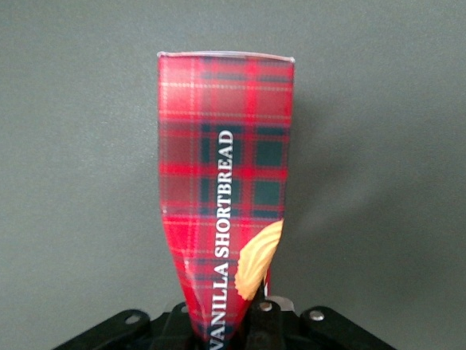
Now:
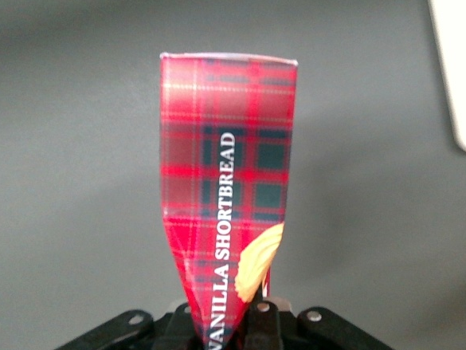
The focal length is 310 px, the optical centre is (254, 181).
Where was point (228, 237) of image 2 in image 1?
moved
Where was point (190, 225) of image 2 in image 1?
moved
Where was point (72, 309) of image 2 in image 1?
out of view
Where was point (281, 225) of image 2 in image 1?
moved
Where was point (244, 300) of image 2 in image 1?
moved
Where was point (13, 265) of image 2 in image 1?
out of view
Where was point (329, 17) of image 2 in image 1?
out of view
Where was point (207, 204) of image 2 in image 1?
moved
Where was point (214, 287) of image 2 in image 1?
moved
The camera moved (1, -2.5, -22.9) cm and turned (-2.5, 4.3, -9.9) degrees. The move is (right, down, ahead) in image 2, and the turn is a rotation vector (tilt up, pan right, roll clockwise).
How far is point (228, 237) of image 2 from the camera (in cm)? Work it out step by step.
In image 1: it moved, so can't triangulate
Estimated depth ≈ 9.6 cm
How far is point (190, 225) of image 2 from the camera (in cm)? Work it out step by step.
In image 1: it moved, so can't triangulate
Estimated depth ≈ 9.5 cm
